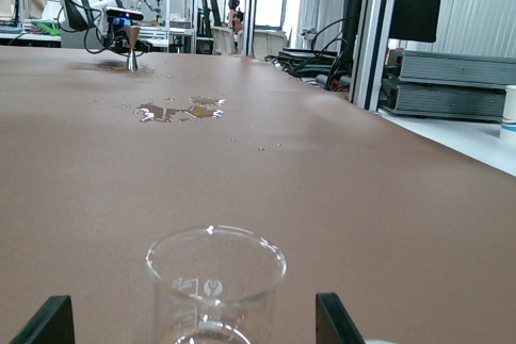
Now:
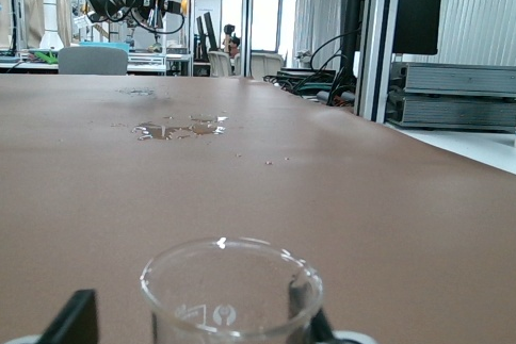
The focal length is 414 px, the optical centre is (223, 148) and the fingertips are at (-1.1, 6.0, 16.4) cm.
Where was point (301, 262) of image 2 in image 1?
[274, 249]
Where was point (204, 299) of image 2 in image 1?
[196, 275]
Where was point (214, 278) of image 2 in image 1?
[205, 258]
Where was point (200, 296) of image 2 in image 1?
[193, 272]
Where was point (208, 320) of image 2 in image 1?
[199, 290]
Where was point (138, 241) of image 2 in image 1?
[138, 220]
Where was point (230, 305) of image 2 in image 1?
[218, 279]
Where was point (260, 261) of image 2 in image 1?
[243, 247]
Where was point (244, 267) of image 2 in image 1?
[230, 251]
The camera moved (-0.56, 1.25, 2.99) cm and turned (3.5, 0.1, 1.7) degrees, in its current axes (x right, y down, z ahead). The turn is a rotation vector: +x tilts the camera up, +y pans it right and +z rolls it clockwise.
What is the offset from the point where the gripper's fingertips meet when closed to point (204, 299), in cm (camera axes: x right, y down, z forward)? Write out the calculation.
Same point in image 1: (196, 275)
Lens distortion: small
With the camera's turn undone = (196, 275) rotated by (-3.5, -0.1, -1.7) degrees = (199, 304)
Disparity in x = 199 - 204 = -5 px, too small to triangulate
Depth ~ 16.8 cm
Right of the camera = (x - centre x) * depth / focal length = (204 - 223) * 16.8 / 414 = -0.8 cm
Down from the camera = (y - centre y) * depth / focal length = (299 - 148) * 16.8 / 414 = 6.1 cm
From the fingertips = (right, down, depth) - fingertips = (-0.8, 6.1, 16.8) - (-1.1, 6.0, 16.4) = (0.3, 0.1, 0.4) cm
Between the fingers? yes
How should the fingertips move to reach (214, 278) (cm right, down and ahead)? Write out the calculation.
Same point in image 1: (205, 258)
Lens distortion: small
With the camera's turn undone = (205, 258) rotated by (-3.5, -0.1, -1.7) degrees = (208, 286)
Disparity in y = 286 - 278 = 8 px, too small to triangulate
Depth ~ 16.8 cm
Right of the camera = (x - centre x) * depth / focal length = (214 - 223) * 16.8 / 414 = -0.4 cm
Down from the camera = (y - centre y) * depth / focal length = (278 - 148) * 16.8 / 414 = 5.3 cm
From the fingertips = (right, down, depth) - fingertips = (-0.4, 5.3, 16.8) - (-1.1, 6.0, 16.4) = (0.7, -0.7, 0.4) cm
Between the fingers? yes
